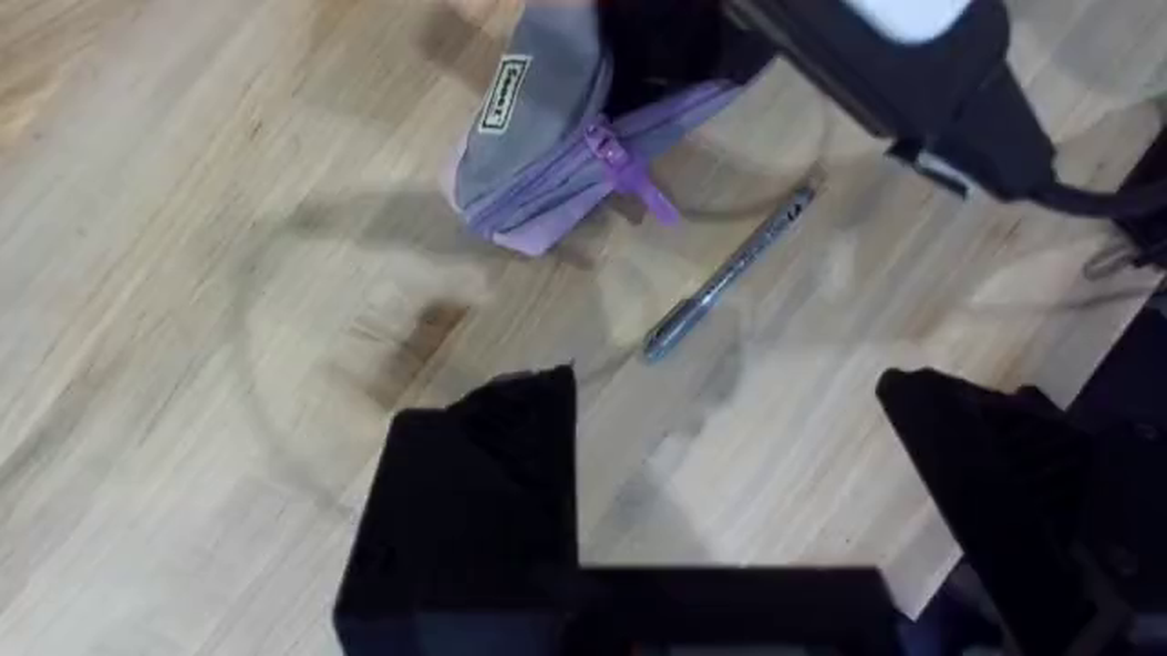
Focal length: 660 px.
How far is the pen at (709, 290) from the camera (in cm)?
39.9
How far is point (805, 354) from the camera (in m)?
0.416
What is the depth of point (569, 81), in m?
0.293
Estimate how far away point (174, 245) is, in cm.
34.8
